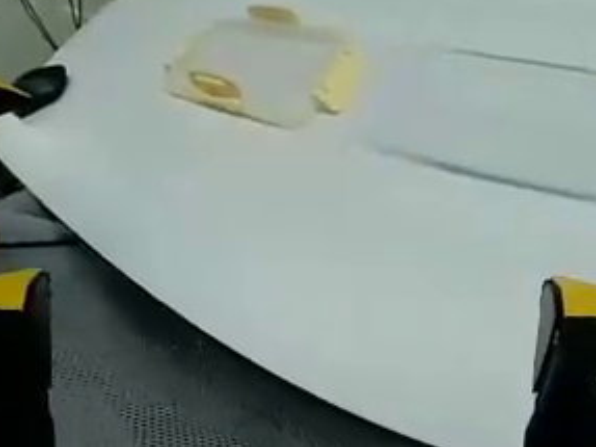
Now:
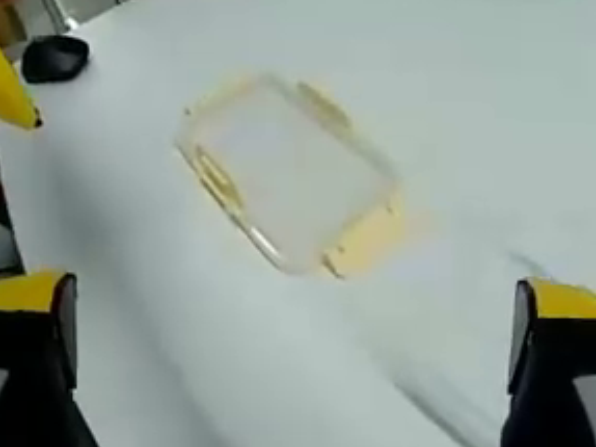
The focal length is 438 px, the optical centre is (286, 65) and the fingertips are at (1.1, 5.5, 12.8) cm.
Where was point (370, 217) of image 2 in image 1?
[338, 63]
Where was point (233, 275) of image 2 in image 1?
[249, 148]
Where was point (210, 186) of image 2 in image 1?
[207, 99]
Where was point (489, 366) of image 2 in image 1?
[473, 124]
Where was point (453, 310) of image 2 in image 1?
[428, 99]
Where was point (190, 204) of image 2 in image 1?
[196, 120]
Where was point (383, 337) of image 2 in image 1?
[382, 137]
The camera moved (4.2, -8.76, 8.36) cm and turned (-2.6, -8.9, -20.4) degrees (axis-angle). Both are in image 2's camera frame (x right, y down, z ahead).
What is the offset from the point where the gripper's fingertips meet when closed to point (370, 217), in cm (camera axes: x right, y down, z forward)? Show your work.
In image 1: (338, 63)
Lens distortion: small
Without the rotation = (338, 63) rotated by (2.6, 8.9, 20.4) degrees = (408, 74)
Disparity in y = 74 − 217 = -143 px
Pixels from centre = 74 − 65 = 9 px
Depth = (focal length × move down − pixels from centre × move ahead) ÷ disparity = (438 × (-8.76) − 9 × 8.36) ÷ (-143) = (-3836.88 − 75.24) ÷ (-143) = -3912.12 ÷ (-143) = 27.4 cm
Right of the camera ≈ 5.6 cm
Down from the camera ≈ 10.0 cm
From the fingertips = (right, down, depth) − fingertips = (5.6, 10.0, 27.4) − (1.1, 5.5, 12.8) = (4.5, 4.5, 14.6) cm
Between the fingers? no
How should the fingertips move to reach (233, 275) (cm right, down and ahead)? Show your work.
In image 1: (249, 148)
Lens distortion: too large to triangulate
Depth ≈ 25.2 cm
Right of the camera ≈ -3.3 cm
Down from the camera ≈ 13.2 cm
From the fingertips = (right, down, depth) − fingertips = (-3.3, 13.2, 25.2) − (1.1, 5.5, 12.8) = (-4.4, 7.7, 12.4) cm
Between the fingers? no
